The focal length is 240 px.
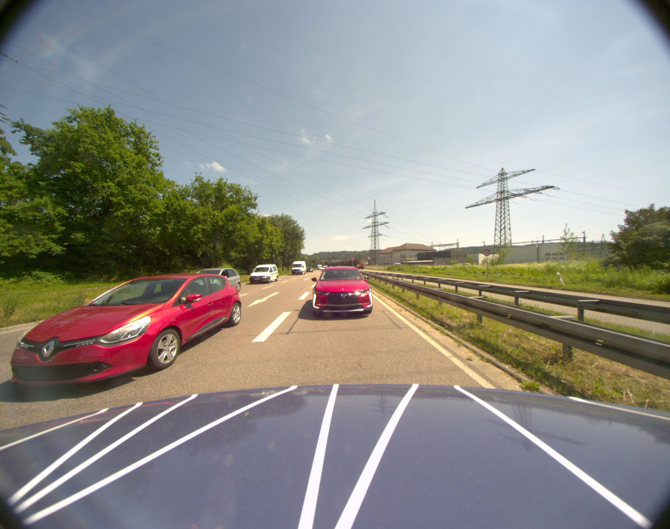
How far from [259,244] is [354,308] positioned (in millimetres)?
28518

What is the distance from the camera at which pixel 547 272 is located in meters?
20.2

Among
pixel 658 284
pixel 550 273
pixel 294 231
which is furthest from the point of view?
pixel 294 231

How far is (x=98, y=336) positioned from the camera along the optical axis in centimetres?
318

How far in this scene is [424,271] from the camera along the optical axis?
1749 inches

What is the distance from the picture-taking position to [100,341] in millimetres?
3045

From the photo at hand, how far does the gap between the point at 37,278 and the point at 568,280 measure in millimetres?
37622

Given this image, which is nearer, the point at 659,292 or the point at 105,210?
the point at 659,292

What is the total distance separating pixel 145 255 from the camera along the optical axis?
29761mm

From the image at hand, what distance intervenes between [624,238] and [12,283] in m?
45.7

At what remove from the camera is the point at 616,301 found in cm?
1171

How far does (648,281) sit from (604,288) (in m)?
1.74

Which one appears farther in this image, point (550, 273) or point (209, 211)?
point (550, 273)

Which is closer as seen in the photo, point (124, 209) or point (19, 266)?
point (19, 266)

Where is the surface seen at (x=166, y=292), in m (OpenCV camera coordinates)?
(-3.70, 0.54, 5.13)

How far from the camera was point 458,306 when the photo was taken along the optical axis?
17.7ft

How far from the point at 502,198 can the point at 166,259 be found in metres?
67.0

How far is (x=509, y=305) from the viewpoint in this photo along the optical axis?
840 centimetres

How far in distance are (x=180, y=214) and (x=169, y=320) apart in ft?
67.2

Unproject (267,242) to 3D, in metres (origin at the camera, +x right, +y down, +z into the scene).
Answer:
(-9.68, -3.40, 32.95)

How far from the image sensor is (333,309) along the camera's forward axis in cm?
663

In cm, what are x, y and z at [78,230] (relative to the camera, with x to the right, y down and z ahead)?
(-2004, -287, 1832)

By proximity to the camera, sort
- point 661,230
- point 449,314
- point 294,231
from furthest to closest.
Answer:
point 294,231
point 661,230
point 449,314
